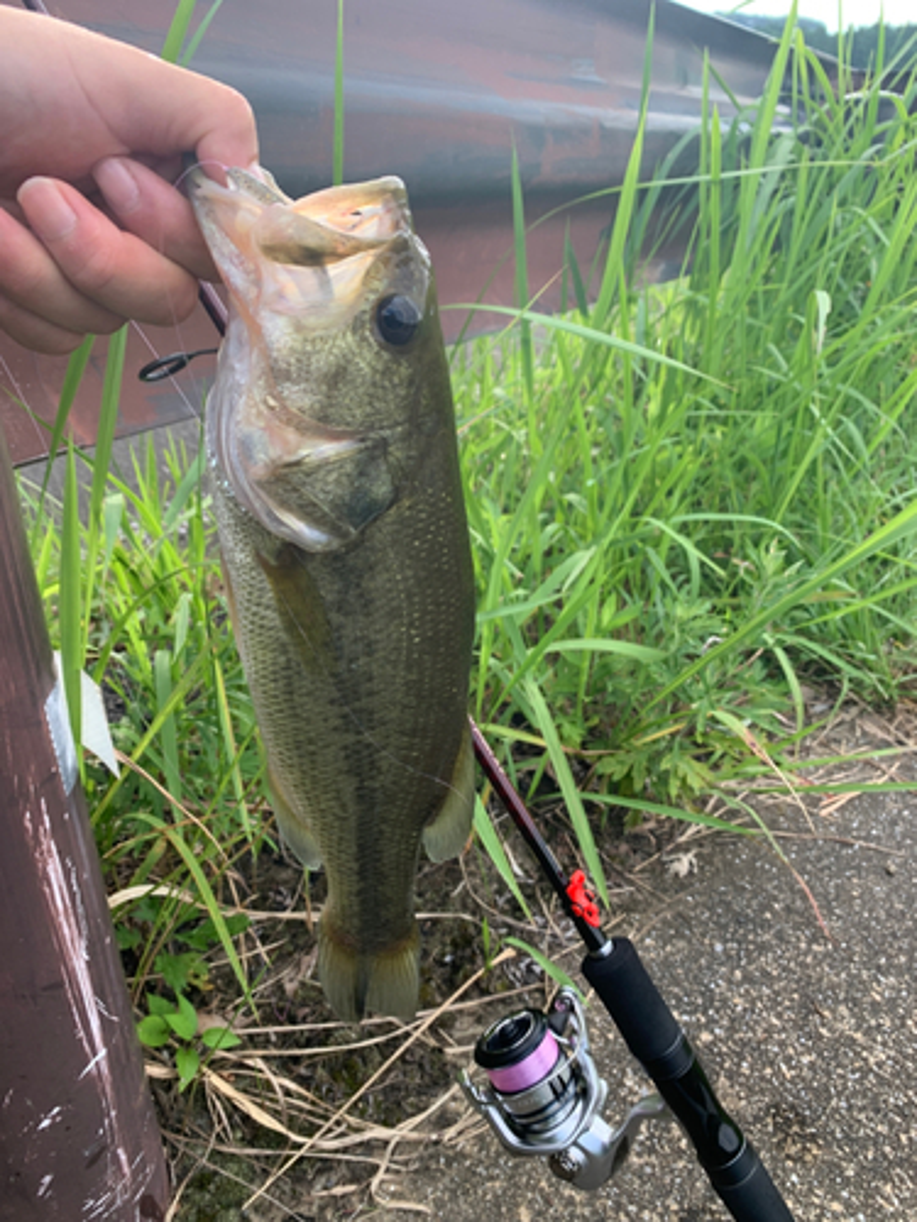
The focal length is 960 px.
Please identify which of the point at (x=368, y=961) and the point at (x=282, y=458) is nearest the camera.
The point at (x=282, y=458).
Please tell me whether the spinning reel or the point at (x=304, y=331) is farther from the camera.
The spinning reel.
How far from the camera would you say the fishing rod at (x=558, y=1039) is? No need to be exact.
About 50 cm.
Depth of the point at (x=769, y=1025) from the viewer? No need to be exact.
About 63 cm.
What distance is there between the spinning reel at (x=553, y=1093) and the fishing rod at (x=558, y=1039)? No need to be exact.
About 3 cm.
